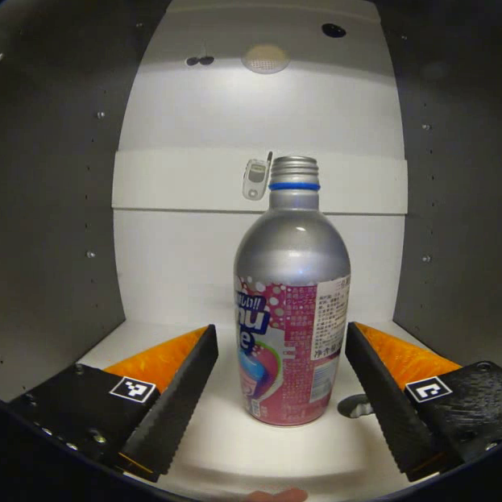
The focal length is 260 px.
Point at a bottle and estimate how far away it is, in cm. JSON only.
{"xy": [292, 267], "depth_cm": 11.5}
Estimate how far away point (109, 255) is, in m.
0.251
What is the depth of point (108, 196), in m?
0.249
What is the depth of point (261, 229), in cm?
13.1
